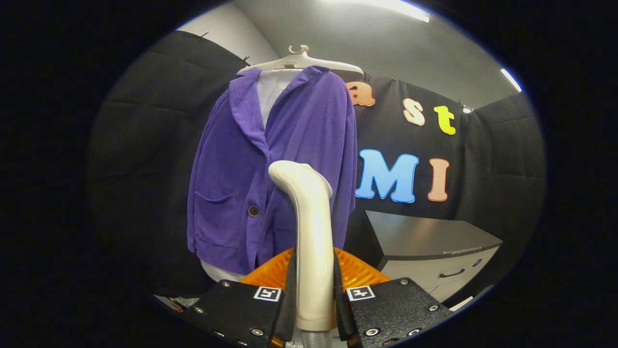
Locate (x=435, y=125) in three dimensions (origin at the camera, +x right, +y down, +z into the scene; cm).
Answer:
(80.2, -41.1, 75.5)

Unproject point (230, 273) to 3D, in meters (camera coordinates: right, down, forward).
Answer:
(-0.208, 0.266, 0.285)

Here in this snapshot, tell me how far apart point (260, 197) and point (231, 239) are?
14.0cm

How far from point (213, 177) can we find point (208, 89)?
0.864 metres

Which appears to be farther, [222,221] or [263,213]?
[222,221]

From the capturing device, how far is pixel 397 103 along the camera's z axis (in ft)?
2.609

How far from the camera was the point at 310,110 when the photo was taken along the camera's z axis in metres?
0.274

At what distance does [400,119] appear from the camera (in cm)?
78.8

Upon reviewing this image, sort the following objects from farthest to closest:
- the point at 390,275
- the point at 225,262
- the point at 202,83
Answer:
the point at 202,83 → the point at 225,262 → the point at 390,275

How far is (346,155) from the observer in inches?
11.54

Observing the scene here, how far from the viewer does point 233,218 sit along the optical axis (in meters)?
0.291

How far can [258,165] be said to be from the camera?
0.908ft

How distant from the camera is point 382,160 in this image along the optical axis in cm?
78.9

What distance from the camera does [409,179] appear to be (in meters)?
0.764

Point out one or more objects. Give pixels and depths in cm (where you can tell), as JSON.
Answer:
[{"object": "purple corduroy jacket", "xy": [251, 174], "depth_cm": 28.5}, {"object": "garment steamer", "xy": [311, 232]}, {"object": "low cabinet", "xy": [434, 251], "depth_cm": 23.9}, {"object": "pale hanger", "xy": [301, 60]}]

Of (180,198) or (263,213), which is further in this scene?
(180,198)

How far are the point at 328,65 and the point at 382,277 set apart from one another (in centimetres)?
47.1

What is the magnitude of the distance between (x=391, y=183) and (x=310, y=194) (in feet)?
2.493
